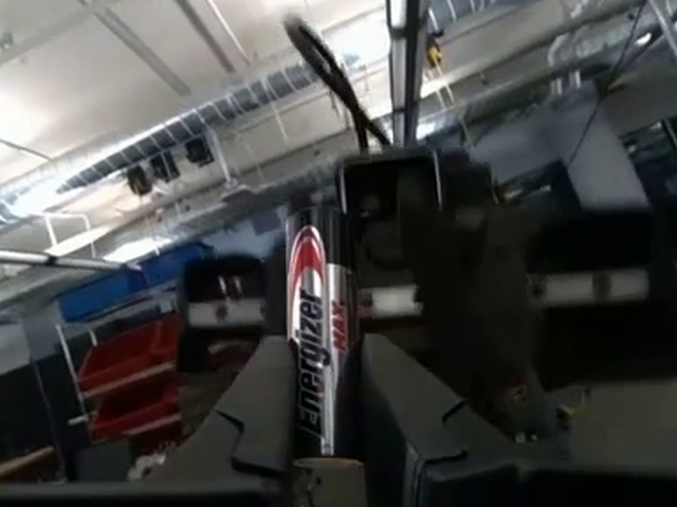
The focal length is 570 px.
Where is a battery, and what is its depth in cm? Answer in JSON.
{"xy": [323, 330], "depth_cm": 10.1}
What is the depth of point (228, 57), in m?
3.74
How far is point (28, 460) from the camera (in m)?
3.33
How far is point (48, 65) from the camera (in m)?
3.28
